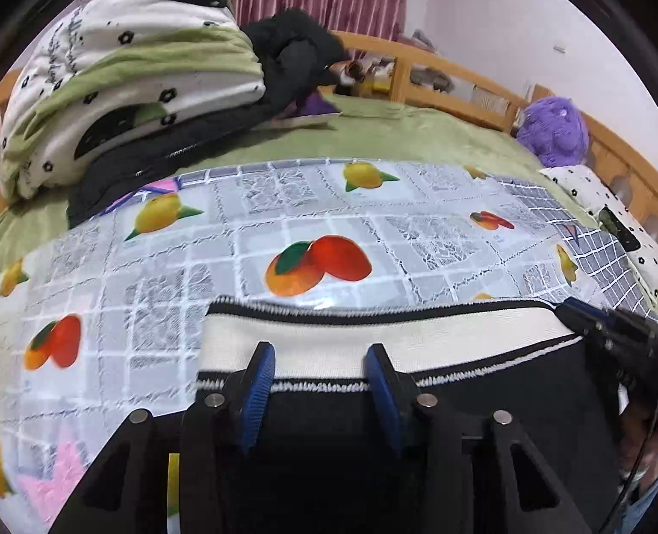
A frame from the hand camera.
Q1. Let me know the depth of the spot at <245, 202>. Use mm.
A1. Approx. 254 millimetres

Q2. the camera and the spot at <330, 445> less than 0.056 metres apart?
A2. No

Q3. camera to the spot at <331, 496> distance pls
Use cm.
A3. Approx. 7.1 centimetres

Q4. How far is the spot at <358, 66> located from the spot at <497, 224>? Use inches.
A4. Approx. 62.4 inches

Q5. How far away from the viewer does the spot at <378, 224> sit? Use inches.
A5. Approx. 9.8 inches

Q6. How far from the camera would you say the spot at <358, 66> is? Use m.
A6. Approx. 1.310 metres

